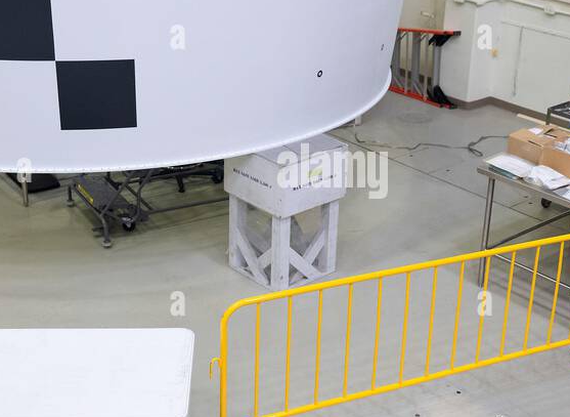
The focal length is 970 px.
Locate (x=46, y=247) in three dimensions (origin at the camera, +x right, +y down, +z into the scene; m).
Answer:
(-1.59, 0.26, 6.55)

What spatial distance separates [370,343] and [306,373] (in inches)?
19.1

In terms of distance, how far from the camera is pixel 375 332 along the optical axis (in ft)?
18.2

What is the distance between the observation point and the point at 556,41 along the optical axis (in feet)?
28.8

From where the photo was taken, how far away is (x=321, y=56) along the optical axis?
5.44 meters

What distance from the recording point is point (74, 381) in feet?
13.0

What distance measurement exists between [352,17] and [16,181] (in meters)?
3.24

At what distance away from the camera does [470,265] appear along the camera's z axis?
642 cm

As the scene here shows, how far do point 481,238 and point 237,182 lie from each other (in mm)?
1914

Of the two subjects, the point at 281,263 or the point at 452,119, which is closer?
the point at 281,263

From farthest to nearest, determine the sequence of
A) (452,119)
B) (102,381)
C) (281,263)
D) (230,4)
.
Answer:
(452,119) → (281,263) → (230,4) → (102,381)

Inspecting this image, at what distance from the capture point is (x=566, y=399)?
16.7ft

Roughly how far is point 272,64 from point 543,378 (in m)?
2.27

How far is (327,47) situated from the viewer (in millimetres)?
5442

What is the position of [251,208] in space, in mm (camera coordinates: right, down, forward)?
(-249, 1, 7264)

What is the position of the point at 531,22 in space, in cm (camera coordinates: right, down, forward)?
(230, -174, 894)

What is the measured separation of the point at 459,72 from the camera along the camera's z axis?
9309mm

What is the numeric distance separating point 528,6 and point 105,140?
5.22m

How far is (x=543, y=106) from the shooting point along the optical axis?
9.06m

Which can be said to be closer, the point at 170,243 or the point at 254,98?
the point at 254,98

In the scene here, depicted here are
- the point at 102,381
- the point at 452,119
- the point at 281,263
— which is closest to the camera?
the point at 102,381

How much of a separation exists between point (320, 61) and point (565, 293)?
2198 millimetres

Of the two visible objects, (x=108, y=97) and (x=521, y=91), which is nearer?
(x=108, y=97)
